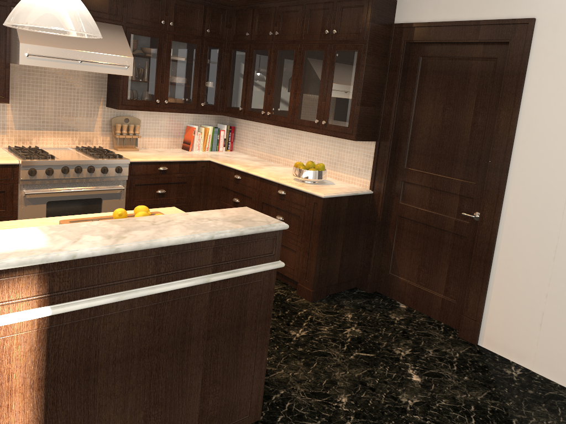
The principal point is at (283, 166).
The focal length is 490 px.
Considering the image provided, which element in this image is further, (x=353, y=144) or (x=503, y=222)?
(x=353, y=144)

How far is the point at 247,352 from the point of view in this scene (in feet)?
7.40

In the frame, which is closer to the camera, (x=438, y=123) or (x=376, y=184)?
(x=438, y=123)

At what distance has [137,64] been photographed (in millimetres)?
4767

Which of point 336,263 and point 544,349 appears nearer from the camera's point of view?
point 544,349

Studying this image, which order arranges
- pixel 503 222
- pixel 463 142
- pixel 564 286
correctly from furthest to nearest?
pixel 463 142, pixel 503 222, pixel 564 286

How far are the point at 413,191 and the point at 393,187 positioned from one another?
0.19 metres

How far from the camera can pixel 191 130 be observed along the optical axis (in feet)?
17.9

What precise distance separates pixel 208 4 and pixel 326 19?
4.96 ft

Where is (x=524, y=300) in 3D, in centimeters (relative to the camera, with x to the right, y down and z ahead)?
(165, 92, 333)

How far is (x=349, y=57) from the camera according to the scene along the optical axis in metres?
4.07

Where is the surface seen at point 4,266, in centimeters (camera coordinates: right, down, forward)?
(-85, 31, 148)

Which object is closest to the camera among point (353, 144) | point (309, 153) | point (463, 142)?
point (463, 142)

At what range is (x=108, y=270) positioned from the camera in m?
1.73

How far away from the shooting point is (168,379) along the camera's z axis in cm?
199

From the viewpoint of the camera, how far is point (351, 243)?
424 cm

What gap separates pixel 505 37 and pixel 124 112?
3.62 meters

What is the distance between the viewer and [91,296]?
170cm

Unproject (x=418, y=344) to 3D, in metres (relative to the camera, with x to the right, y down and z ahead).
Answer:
(0.97, 1.28, 3.50)

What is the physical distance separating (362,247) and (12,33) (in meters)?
3.44

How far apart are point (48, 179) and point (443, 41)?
3.38 m

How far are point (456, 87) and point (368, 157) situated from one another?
3.14 ft

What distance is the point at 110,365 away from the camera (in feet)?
5.93
